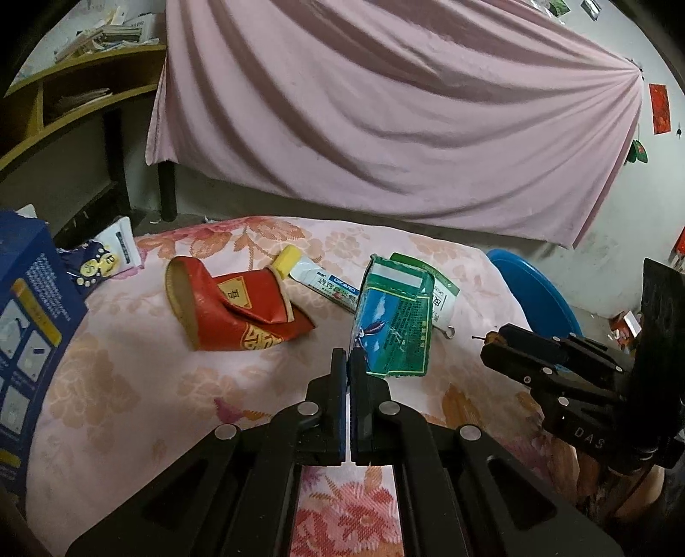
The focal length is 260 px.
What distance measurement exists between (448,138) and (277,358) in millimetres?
840

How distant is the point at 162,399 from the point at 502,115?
101.8 centimetres

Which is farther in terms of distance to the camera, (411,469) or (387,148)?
(387,148)

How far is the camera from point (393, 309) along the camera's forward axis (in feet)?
0.451

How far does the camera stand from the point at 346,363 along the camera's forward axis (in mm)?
112

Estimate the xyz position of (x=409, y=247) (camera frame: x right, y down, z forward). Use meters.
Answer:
(0.068, -0.043, 0.266)

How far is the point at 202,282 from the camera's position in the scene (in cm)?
10.9

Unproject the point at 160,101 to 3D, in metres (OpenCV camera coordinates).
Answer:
(-0.549, -0.559, 0.488)

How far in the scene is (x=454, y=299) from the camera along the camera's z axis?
0.730ft

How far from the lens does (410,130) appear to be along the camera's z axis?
0.680 meters

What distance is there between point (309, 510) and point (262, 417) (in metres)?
0.053

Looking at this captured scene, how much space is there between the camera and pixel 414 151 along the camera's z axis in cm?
72.2

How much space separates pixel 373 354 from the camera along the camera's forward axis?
13.6 centimetres

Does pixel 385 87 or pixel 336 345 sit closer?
pixel 336 345

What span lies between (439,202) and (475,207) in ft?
0.503

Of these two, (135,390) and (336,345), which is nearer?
(135,390)

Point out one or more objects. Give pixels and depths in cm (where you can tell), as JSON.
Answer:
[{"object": "pink sheet", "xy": [385, 107], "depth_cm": 63.6}, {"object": "blue carton", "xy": [30, 326]}, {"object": "crushed red paper cup", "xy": [231, 306], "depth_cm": 12.4}, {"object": "yellow cap", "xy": [287, 261], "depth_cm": 20.3}]

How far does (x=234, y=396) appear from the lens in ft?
0.385
